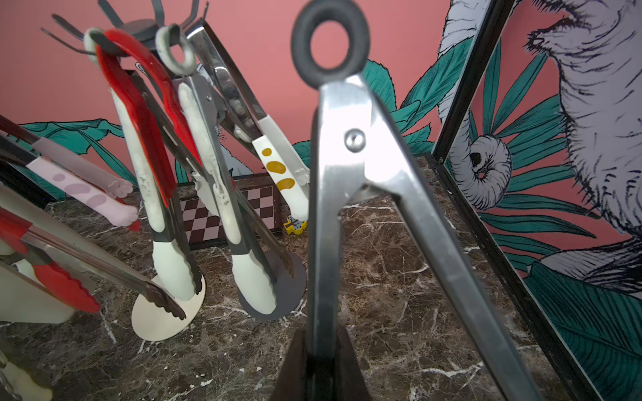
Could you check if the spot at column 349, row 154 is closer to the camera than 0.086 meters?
yes
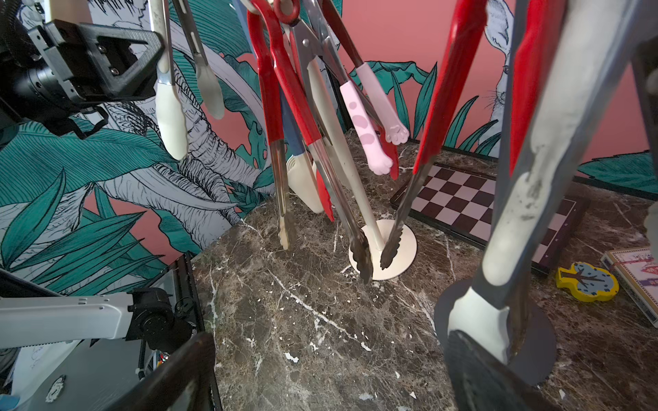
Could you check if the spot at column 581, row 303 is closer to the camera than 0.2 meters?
no
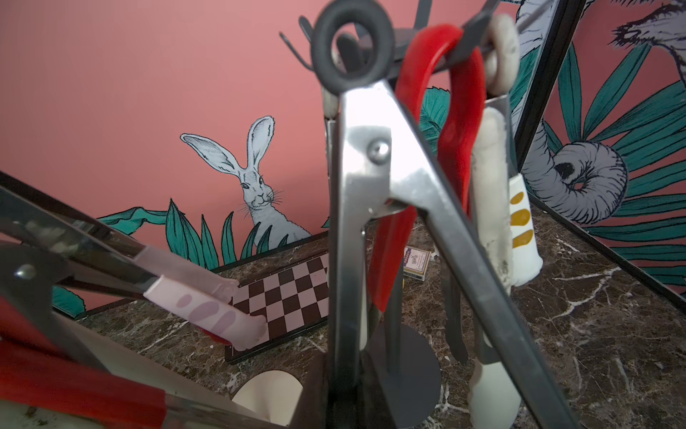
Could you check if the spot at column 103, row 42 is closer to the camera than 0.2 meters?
no
